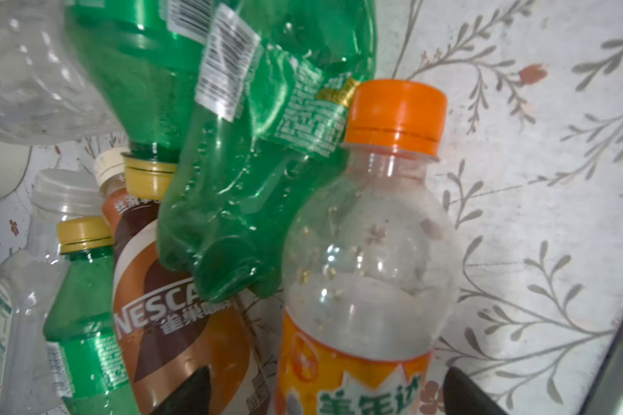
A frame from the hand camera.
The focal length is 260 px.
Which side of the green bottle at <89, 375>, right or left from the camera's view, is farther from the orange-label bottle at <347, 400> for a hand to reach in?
left

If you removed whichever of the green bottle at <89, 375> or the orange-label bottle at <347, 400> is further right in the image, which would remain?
the green bottle

